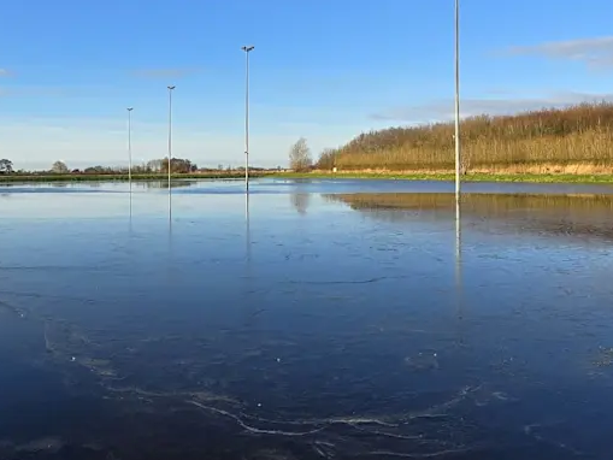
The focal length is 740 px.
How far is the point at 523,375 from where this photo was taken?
7890mm

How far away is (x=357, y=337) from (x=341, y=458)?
375 centimetres

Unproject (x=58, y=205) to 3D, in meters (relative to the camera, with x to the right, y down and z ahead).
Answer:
(-13.05, -1.37, 38.96)

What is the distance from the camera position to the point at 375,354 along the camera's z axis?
8.65 metres

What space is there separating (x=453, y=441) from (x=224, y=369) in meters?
2.92

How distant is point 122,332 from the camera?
32.3 feet

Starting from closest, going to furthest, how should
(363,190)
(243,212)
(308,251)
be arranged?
(308,251)
(243,212)
(363,190)

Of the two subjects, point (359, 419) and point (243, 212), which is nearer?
point (359, 419)

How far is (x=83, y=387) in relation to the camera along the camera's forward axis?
7575 millimetres

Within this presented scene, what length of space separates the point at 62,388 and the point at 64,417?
0.90 meters

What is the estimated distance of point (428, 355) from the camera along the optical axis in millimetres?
8629

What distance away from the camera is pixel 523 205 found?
37.5 meters

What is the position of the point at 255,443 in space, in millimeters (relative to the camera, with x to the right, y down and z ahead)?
(-401, 1698, 6055)

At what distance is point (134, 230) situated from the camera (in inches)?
934

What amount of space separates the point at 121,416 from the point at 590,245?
15442 millimetres

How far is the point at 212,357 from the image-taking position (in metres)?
8.62

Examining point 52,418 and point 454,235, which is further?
point 454,235

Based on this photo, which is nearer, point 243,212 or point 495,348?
point 495,348

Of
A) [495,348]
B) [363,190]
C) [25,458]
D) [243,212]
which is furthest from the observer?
[363,190]

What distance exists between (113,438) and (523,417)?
11.5 ft

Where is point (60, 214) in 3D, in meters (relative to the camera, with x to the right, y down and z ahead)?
(-10.39, -0.70, 31.34)

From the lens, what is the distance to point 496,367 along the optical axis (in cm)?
815

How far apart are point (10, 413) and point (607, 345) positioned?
6.79 meters
